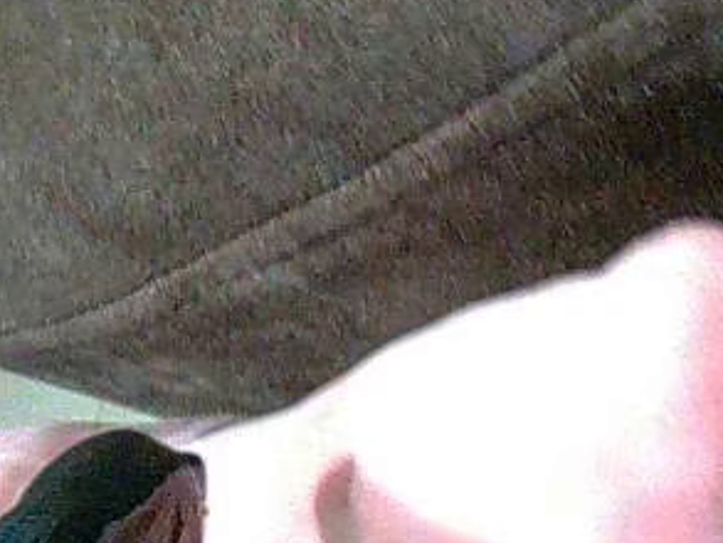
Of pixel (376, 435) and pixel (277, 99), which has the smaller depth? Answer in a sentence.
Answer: Pixel (376, 435) is in front.
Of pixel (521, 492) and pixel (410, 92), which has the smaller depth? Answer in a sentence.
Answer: Pixel (521, 492) is in front.
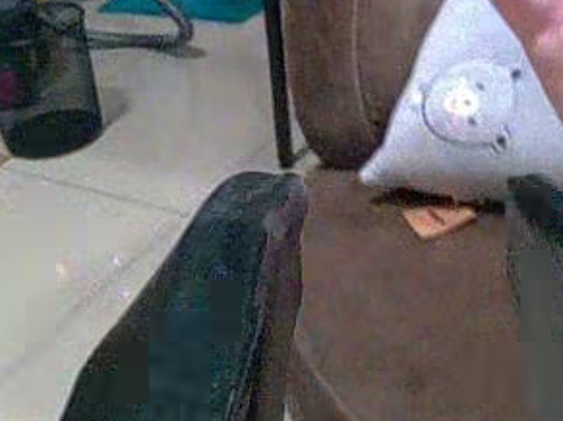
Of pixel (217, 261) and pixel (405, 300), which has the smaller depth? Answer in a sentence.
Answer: Pixel (217, 261) is in front.
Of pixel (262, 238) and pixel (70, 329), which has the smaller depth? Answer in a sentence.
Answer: Pixel (262, 238) is in front.
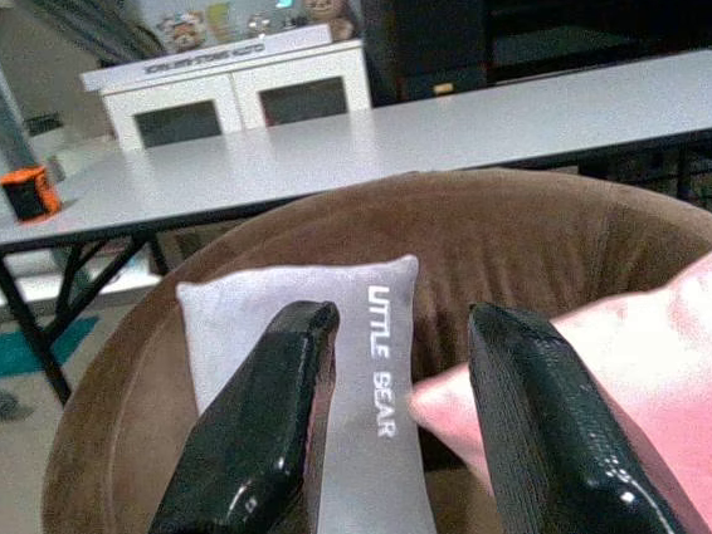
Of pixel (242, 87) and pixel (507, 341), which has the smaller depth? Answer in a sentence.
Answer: Pixel (507, 341) is in front.
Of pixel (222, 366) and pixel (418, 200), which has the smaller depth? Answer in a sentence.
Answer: Pixel (222, 366) is in front.
